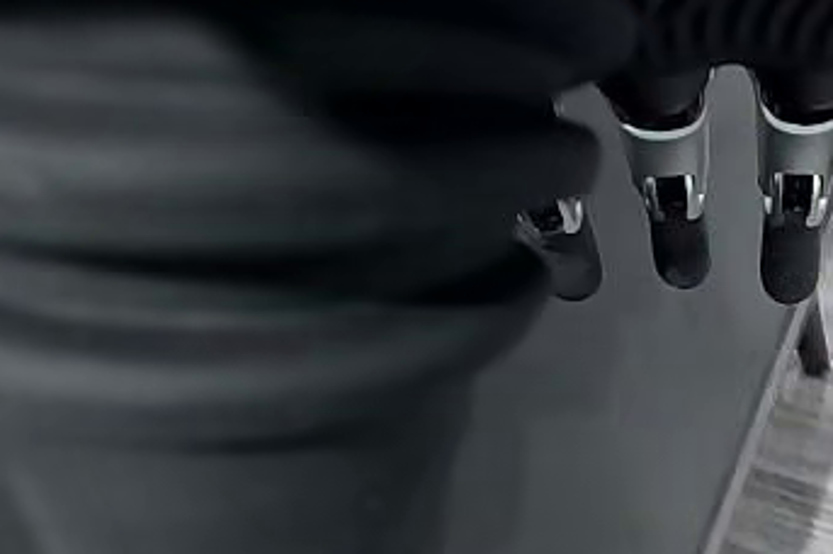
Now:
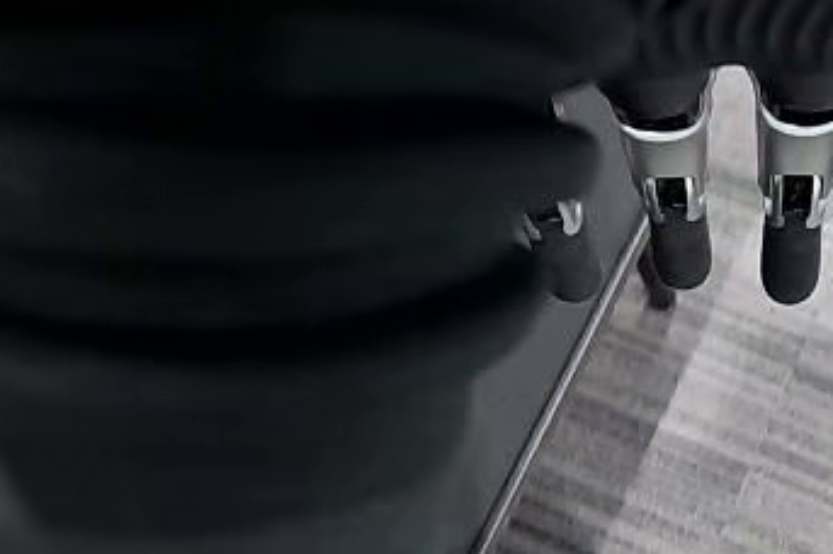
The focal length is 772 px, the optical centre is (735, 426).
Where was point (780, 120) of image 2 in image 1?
on the gripper
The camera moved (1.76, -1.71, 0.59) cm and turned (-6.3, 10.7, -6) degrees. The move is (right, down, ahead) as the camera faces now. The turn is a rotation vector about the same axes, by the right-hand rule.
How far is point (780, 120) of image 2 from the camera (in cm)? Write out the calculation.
Same point in image 1: it moves with the camera, so can't triangulate
Depth ~ 14.3 cm
